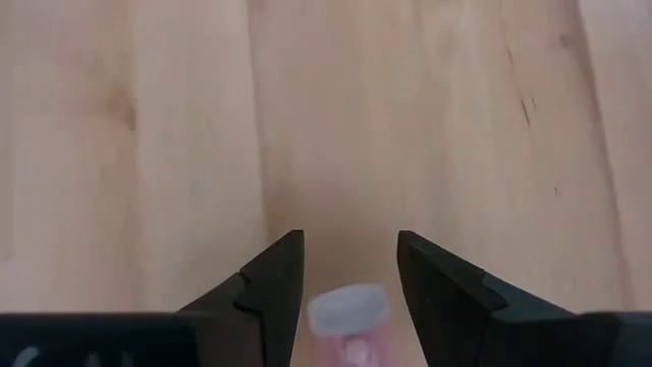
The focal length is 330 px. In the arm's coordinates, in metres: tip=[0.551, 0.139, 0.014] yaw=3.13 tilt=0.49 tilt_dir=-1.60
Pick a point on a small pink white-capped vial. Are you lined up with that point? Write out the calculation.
Small pink white-capped vial: pixel (349, 310)
Going straight down, the gripper lands at: (353, 240)
Gap right in the picture ≈ -0.002 m
Gap up in the picture ≈ -0.025 m
Picture right, in the arm's axes = (cos(yaw), sin(yaw)) = (cos(3.13), sin(3.13)) = (-1.000, 0.012)
Picture up, in the arm's axes = (-sin(yaw), cos(yaw)) = (-0.012, -1.000)
Move = gap right × picture right + gap up × picture up = -0.002 × (-1.000, 0.012) + (-0.025) × (-0.012, -1.000) = (0.002, 0.025) m
New position = tip + move = (0.551, 0.139) + (0.002, 0.025) = (0.553, 0.164) m
Length of the move = √(0.002² + 0.025²) = 0.025 m
Lined up (within 0.02 m)? 0.025 ≥ 0.02, so no
